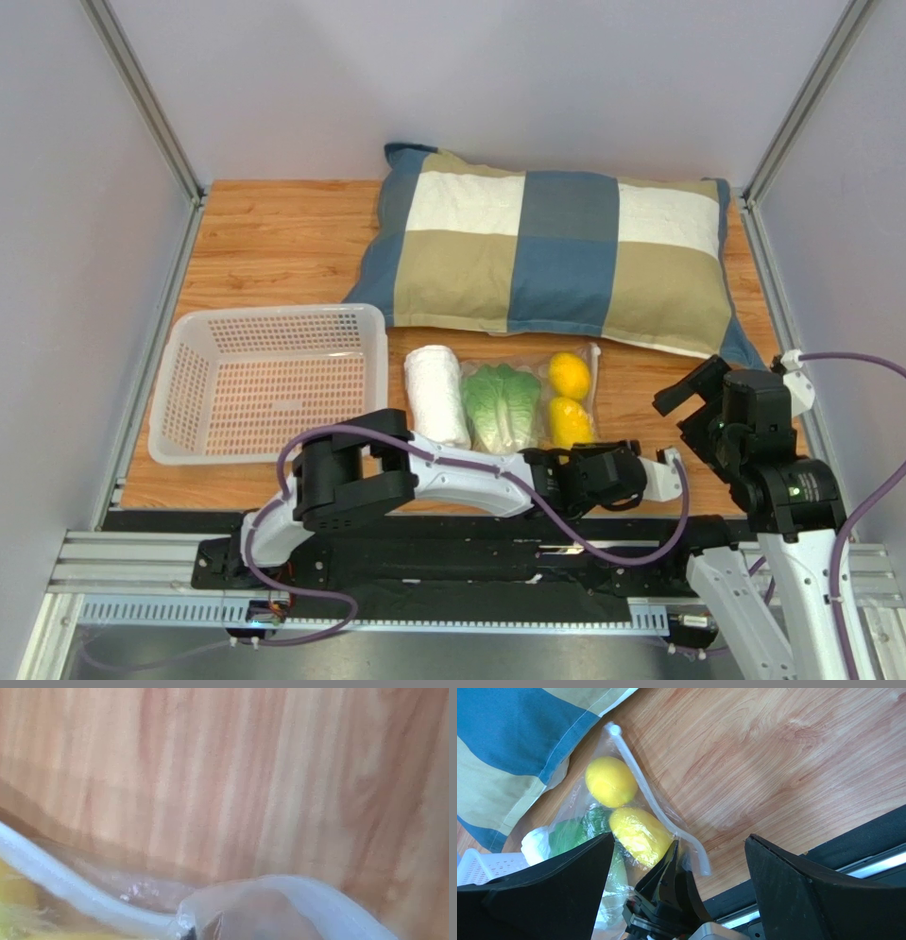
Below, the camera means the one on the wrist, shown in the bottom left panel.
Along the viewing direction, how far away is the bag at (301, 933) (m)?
Around 0.160 metres.
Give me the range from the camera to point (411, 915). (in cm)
About 15.4 centimetres from the camera.
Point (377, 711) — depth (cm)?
I'd say 16.3 centimetres.
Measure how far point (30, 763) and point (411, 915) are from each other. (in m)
Close to 0.177 metres.
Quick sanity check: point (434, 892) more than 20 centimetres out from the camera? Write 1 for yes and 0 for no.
0
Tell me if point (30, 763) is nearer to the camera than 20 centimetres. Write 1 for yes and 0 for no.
0
